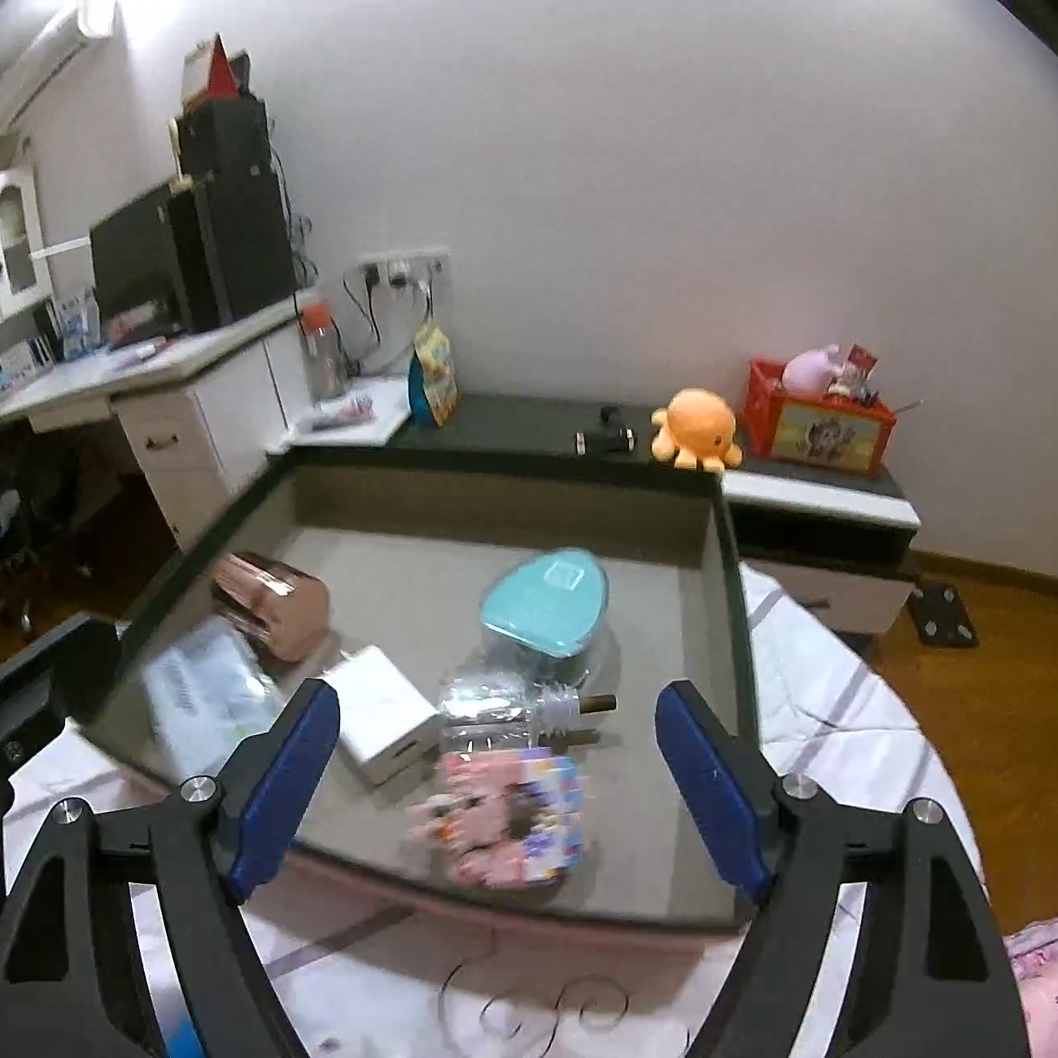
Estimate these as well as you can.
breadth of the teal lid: 1.9 inches
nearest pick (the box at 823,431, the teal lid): the teal lid
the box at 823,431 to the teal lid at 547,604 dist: 37.9 inches
